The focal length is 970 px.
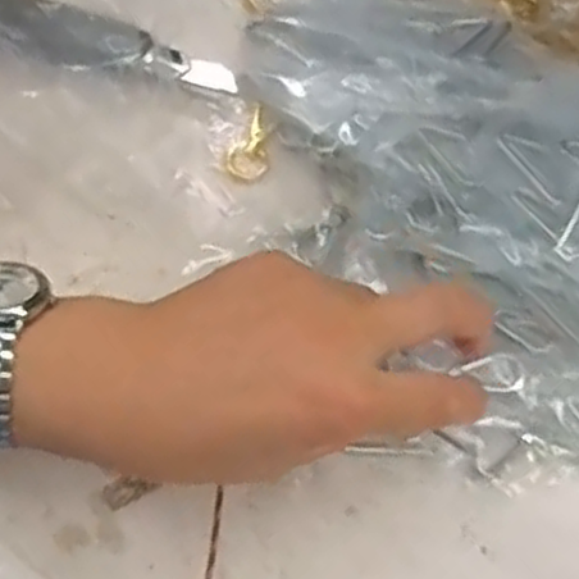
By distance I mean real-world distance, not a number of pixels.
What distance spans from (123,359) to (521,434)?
7.62 inches

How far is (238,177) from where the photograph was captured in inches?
20.14

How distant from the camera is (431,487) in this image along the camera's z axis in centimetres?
45.5

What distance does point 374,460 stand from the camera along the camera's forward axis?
0.455 m

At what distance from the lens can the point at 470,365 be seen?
450 mm

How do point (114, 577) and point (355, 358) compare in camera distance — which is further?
point (114, 577)

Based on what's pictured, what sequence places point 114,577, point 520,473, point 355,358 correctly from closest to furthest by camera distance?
point 355,358, point 114,577, point 520,473

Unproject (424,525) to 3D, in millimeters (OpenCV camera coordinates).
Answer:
(60, 104, 449)

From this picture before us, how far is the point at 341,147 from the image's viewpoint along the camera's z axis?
1.593ft

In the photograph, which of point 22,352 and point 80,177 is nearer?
point 22,352

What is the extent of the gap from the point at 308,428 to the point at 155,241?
0.511 feet

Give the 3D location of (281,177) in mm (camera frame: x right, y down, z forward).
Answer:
(-5, -60, 513)

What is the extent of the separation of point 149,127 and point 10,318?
0.176m

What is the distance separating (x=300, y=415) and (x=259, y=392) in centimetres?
1.7

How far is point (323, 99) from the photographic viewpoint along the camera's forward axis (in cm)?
49.2

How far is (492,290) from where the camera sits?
45.5cm

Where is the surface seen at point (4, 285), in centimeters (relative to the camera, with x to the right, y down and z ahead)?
(-11.5, -0.2, 39.0)

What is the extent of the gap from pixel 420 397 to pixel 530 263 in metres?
0.103

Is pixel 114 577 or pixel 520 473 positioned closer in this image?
pixel 114 577

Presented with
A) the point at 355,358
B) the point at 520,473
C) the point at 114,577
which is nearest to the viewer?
the point at 355,358

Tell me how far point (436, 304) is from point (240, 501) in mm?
125

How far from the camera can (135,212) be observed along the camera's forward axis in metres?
0.480

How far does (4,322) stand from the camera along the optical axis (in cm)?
37.3
